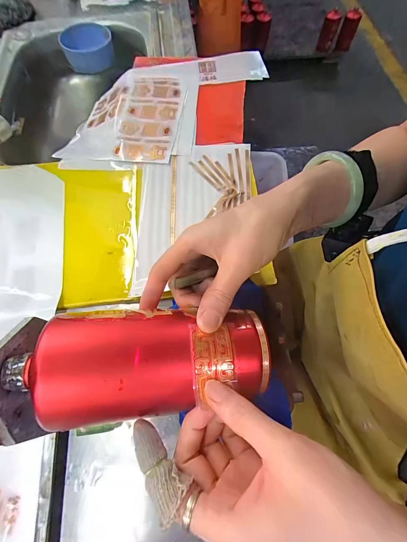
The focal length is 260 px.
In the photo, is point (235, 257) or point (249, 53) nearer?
point (235, 257)

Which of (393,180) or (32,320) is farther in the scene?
(393,180)

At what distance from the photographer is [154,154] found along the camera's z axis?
1.335 feet

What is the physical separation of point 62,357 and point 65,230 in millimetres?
242

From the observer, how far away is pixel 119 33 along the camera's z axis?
2.030 feet

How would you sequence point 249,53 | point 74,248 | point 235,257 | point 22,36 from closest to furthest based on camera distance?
point 235,257
point 74,248
point 249,53
point 22,36

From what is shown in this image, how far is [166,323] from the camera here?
0.666 ft

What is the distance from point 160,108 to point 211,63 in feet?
0.504

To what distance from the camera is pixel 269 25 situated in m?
1.651

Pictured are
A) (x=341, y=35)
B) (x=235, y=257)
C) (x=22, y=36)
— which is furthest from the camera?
(x=341, y=35)

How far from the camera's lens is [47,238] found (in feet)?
1.202

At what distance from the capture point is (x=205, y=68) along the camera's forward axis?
50.4cm

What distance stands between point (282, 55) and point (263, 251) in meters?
2.071

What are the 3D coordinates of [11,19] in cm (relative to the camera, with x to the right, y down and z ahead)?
(-43.2, -56.7, 58.8)

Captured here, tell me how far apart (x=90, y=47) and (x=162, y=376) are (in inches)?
29.51

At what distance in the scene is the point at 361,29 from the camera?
194.9 cm

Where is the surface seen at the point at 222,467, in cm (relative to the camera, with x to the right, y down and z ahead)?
(1.4, 13.8, 18.4)

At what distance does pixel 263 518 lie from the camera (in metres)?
0.136

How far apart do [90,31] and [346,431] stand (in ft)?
2.998

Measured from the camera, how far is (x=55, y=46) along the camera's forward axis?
0.595 metres

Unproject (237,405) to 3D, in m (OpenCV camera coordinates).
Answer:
(0.022, 0.087, 0.169)

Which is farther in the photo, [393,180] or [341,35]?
[341,35]

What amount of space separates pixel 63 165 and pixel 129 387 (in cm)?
38.0
